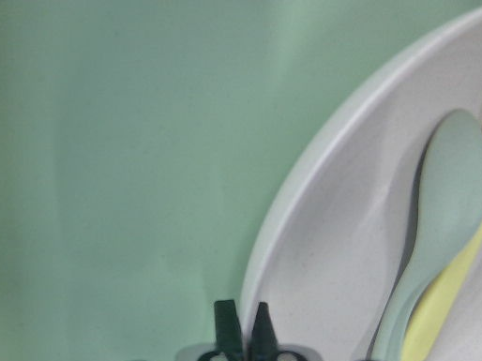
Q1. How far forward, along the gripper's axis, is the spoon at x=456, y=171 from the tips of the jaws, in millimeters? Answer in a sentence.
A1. The gripper's remaining advance to be level with the spoon at x=456, y=171 is 14 millimetres.

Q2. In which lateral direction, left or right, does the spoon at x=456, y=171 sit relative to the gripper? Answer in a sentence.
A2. To center on the spoon at x=456, y=171, the arm must translate right.

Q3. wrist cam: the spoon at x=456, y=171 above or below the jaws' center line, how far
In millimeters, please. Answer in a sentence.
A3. In the wrist view, the vertical jog that puts the tool tip in line with the spoon at x=456, y=171 is 56 millimetres up.

